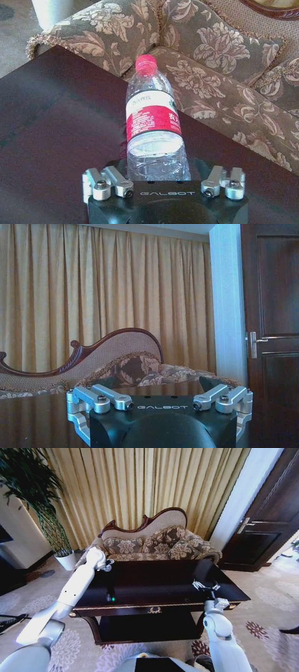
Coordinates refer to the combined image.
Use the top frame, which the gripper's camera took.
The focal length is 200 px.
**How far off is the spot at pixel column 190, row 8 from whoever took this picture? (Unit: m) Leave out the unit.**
1.035

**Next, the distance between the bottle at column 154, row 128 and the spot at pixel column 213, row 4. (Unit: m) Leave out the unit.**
1.120

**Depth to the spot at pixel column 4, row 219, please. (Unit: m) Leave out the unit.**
0.176

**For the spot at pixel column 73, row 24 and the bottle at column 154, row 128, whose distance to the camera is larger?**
spot at pixel column 73, row 24

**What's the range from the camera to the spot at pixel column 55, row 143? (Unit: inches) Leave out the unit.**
9.1

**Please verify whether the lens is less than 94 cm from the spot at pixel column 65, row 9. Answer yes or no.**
no

